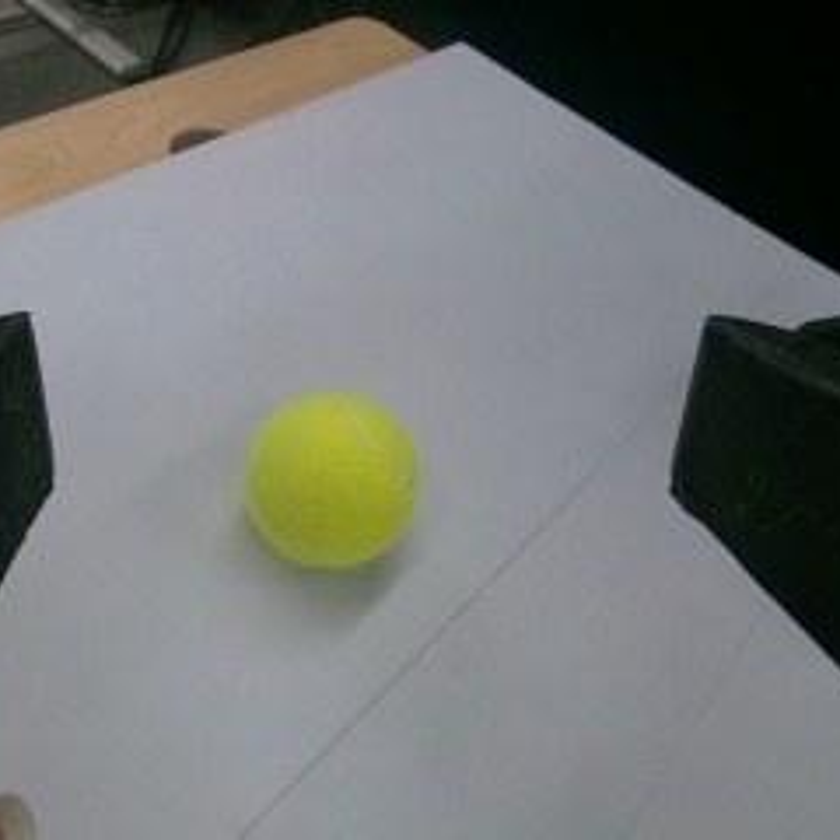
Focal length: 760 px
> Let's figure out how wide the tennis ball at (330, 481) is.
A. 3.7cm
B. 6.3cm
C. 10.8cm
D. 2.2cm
B.
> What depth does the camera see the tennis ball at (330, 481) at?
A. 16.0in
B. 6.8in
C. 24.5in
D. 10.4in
D.
